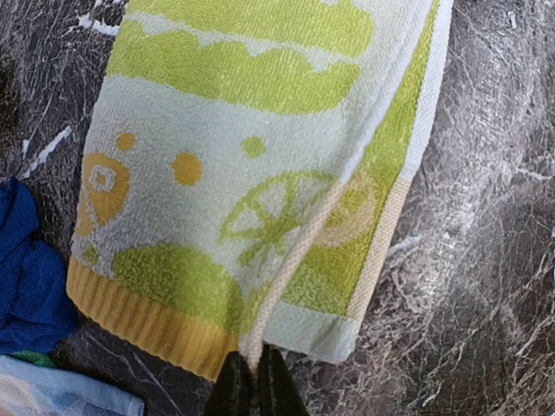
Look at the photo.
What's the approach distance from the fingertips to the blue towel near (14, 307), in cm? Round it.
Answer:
Approx. 4 cm.
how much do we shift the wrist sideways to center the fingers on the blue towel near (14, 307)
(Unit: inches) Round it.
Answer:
Left: 6 in.
